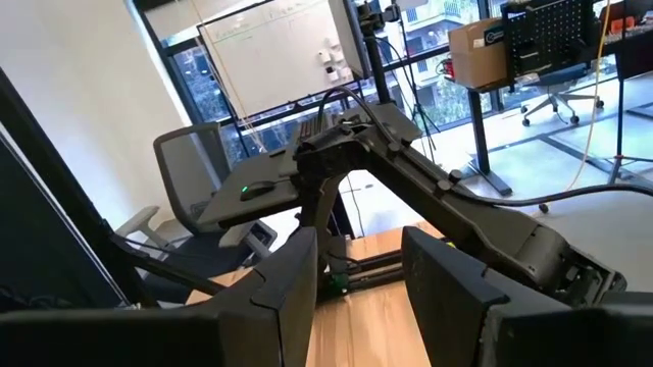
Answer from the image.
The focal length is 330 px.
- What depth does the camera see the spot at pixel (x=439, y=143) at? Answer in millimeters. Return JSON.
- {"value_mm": 3406}
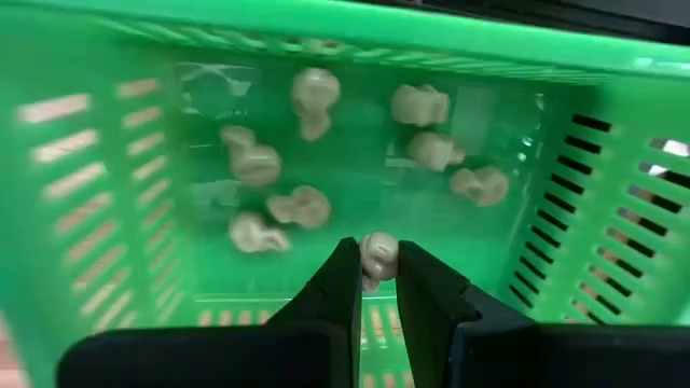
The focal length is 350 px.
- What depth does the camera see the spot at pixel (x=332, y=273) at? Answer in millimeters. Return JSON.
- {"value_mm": 80}
